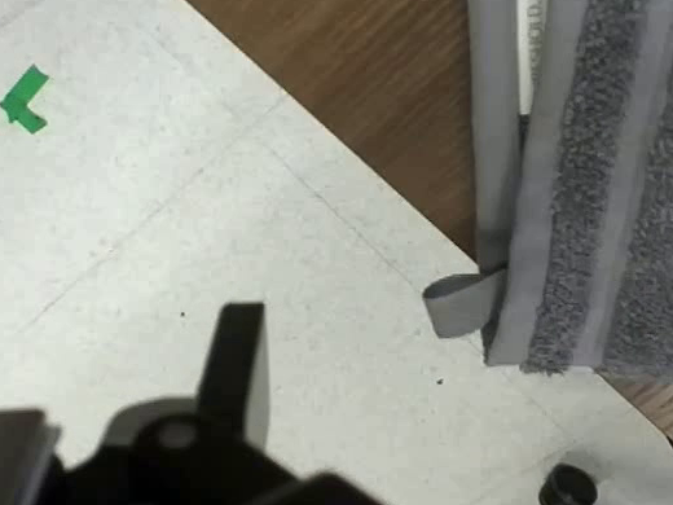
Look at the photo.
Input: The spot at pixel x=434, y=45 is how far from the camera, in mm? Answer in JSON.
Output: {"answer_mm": 304}
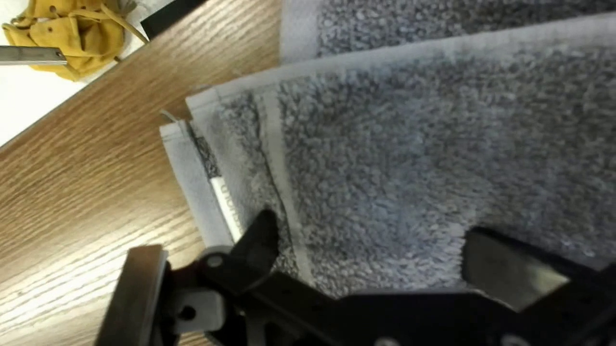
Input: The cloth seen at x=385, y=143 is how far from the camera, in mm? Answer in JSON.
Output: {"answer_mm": 136}
